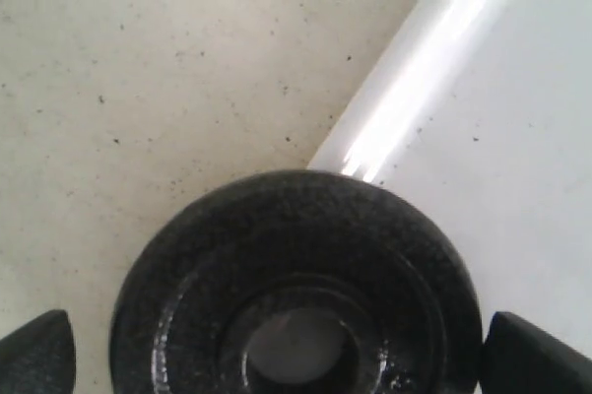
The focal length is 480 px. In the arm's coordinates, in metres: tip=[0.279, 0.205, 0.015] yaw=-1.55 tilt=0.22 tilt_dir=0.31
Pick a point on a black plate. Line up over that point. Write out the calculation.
Black plate: pixel (295, 336)
Going straight down, the gripper lands at: (281, 332)
Offset right in the picture ~ 0.004 m
Offset up in the picture ~ -0.002 m
Picture right, in the arm's axes = (cos(yaw), sin(yaw)) = (cos(-1.55), sin(-1.55)) = (0.021, -1.000)
Picture up, in the arm's axes = (-sin(yaw), cos(yaw)) = (1.000, 0.021)
Move = offset right * picture right + offset up * picture up = 0.004 * (0.021, -1.000) + (-0.002) * (1.000, 0.021) = (-0.002, -0.004) m
Goal = tip + move = (0.279, 0.205) + (-0.002, -0.004) = (0.277, 0.201) m
Distance to move = sqrt((-0.002)**2 + (-0.004)**2) = 0.004 m
Lined up to begin with (within 0.02 m)? 0.004 < 0.02, so yes
